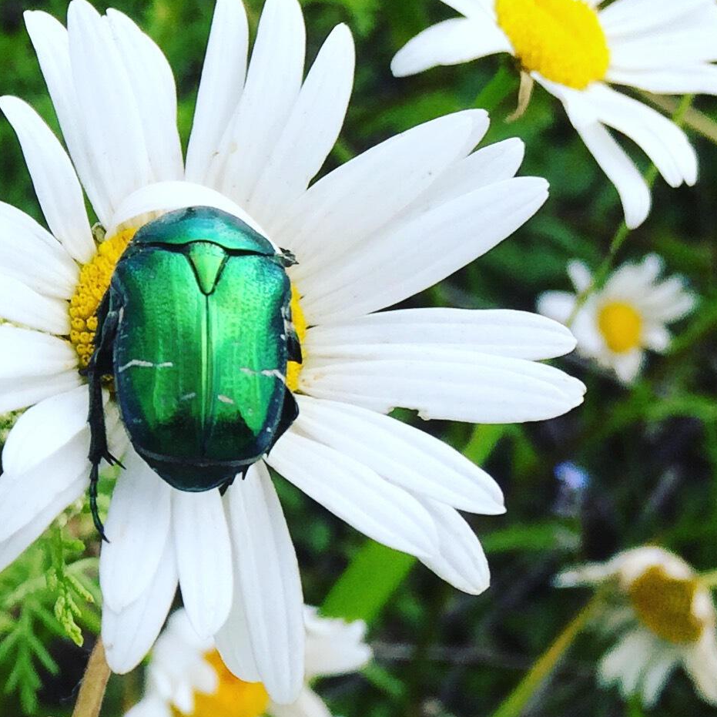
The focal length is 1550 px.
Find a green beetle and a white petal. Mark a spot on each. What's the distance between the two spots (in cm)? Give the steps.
Green beetle: at (196, 350), depth ≈ 10.6 cm
White petal: at (449, 386), depth ≈ 10.8 cm
Offset in the image plane ≈ 1.8 cm
Depth offset = 10.8 - 10.6 = 0.2 cm
Distance = √(offset in the image plane² + depth offset²) = √(1.8² + 0.2²) = 1.8 cm
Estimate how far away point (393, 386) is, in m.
0.111
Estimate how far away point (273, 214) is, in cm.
11.8
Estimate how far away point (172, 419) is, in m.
0.103
